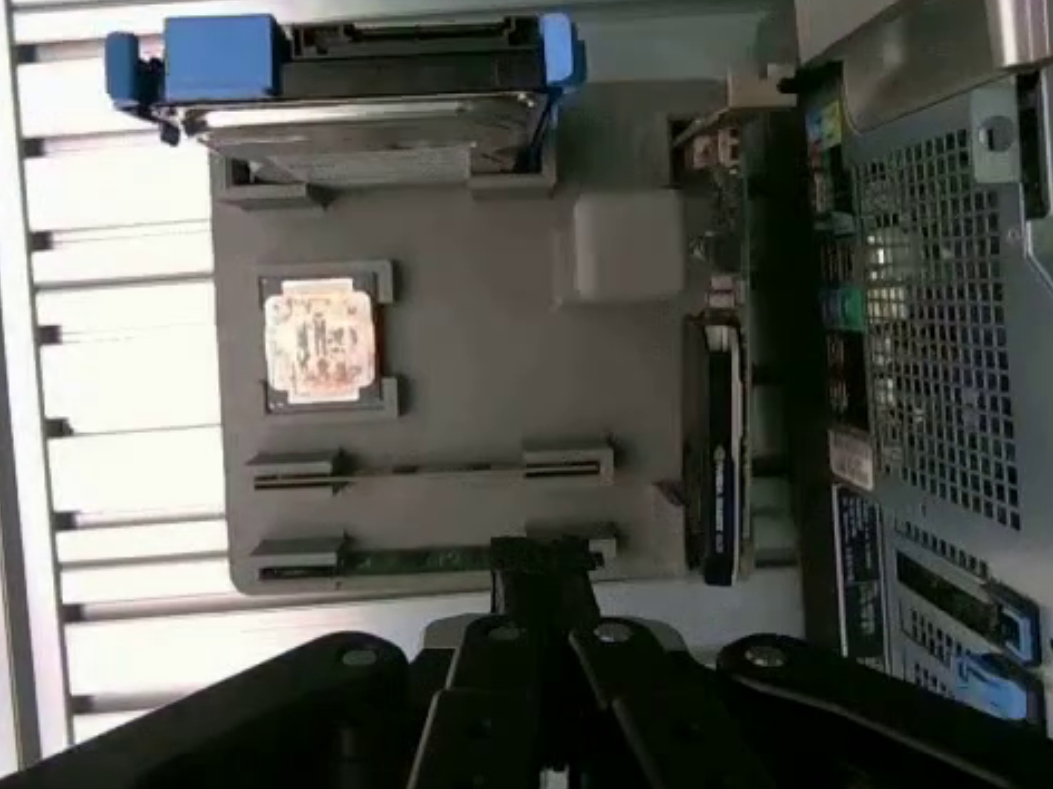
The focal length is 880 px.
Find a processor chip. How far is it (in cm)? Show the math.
Position in the image: (320, 322)
Edge pixels: (317, 280), (323, 404)
Span in the image = √((323 - 317)² + (404 - 280)²) = 124 px
Physical span ≈ 4.9 cm
Distance from the camera = focal length · physical span / span in the image = 880 · 4.9 / 124 = 34.8 cm
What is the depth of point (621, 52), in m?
0.367
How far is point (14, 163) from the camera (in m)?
0.365
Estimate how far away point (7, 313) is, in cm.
36.7
